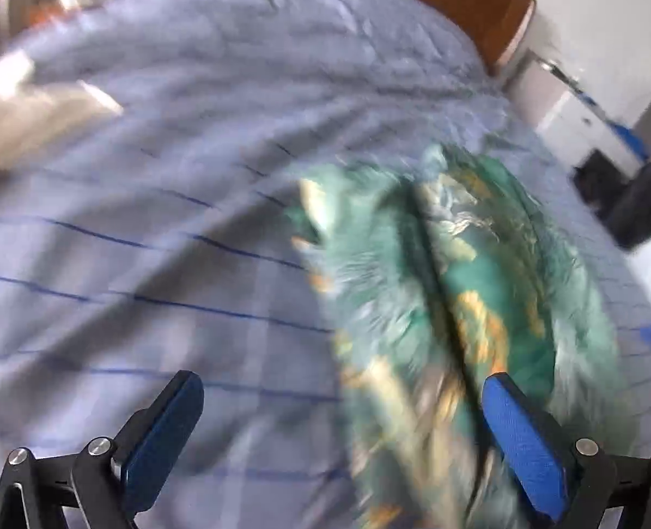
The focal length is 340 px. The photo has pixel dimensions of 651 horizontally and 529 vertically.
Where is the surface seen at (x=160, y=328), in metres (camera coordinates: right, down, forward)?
(-0.094, 0.035, 0.173)

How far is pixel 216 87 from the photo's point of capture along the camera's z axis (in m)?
0.379

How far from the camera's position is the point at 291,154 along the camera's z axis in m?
0.335

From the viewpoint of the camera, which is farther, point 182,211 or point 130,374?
point 182,211

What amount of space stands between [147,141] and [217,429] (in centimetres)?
25.4

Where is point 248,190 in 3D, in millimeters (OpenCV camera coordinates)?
(-66, -63, 277)

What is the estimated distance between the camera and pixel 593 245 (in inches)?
21.44

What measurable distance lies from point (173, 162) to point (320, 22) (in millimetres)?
952

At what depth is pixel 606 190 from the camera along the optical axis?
135.1 centimetres

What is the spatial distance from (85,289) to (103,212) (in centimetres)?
6.6

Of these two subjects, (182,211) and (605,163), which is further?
(605,163)

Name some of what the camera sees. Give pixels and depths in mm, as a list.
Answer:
- blue checked bedspread (153, 256): 205 mm

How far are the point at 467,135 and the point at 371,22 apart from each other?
703 mm

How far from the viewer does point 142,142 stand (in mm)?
262

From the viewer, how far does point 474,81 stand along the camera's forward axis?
1117 mm

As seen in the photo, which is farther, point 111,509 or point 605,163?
point 605,163

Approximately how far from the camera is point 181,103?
326 millimetres

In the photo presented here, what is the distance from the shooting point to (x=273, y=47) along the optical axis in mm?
570
